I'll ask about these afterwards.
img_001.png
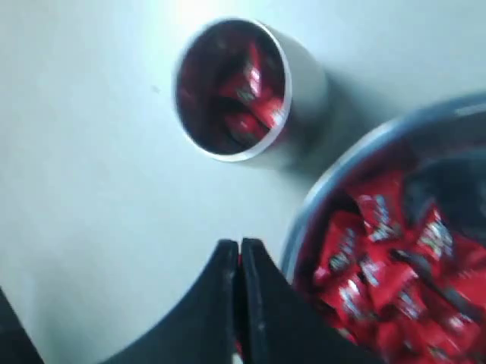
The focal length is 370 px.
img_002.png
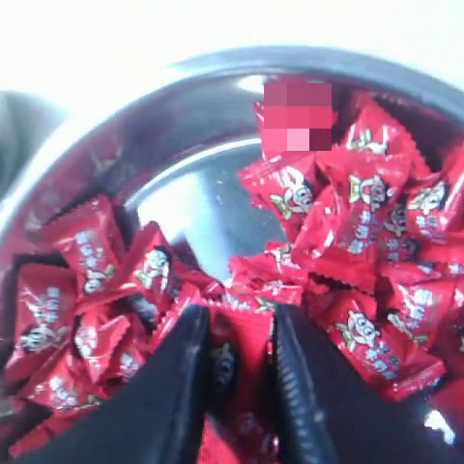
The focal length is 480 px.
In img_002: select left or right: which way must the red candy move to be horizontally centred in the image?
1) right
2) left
1
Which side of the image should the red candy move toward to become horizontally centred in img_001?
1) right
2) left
2
